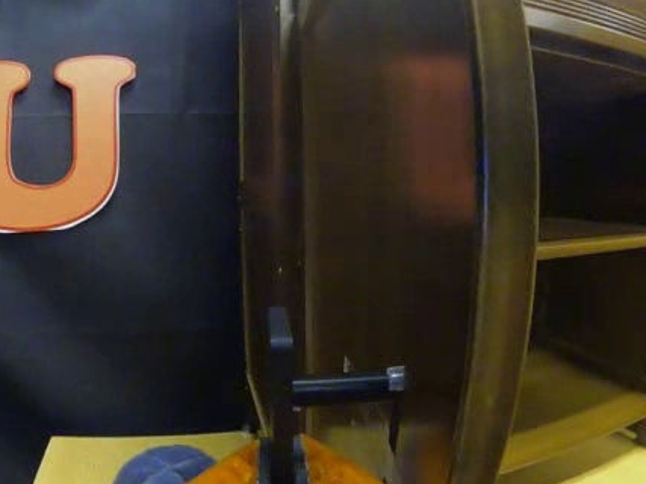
Distance, the spot at x=24, y=224 to the plush toy at pixel x=156, y=477?

Roughly 49.7 cm in a straight line.

Which is the more faraway one, the plush toy at pixel x=156, y=477 or the black handle at pixel x=326, y=386?

The farther one is the plush toy.

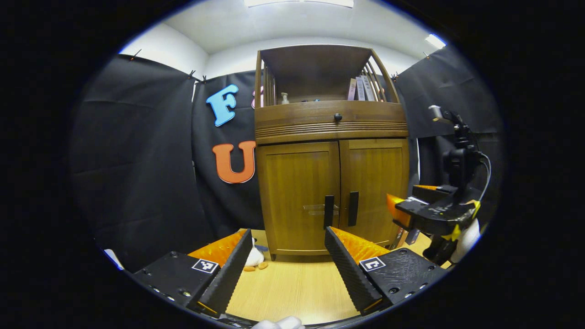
Distance, the cabinet at pixel x=331, y=151 to the spot at x=372, y=151?

Roughly 13.5 cm in a straight line.

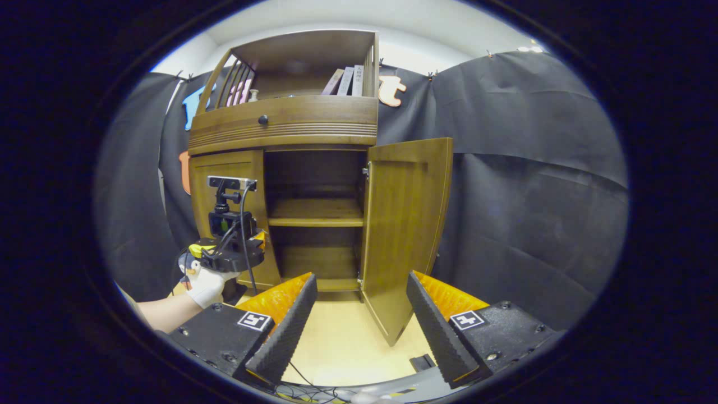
Distance, the shelf at pixel x=317, y=213 to the spot at x=382, y=204?

Roughly 27.1 cm in a straight line.

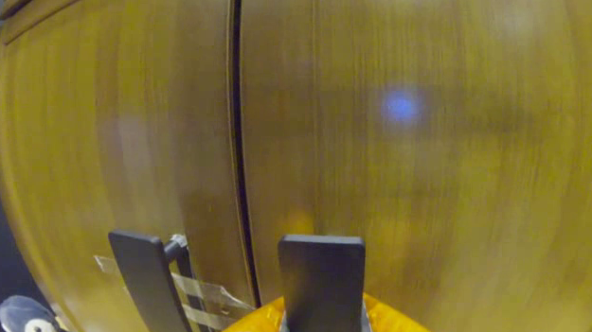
Distance, the spot at x=327, y=98 to the cabinet at pixel x=320, y=116?

Roughly 0.9 cm in a straight line.

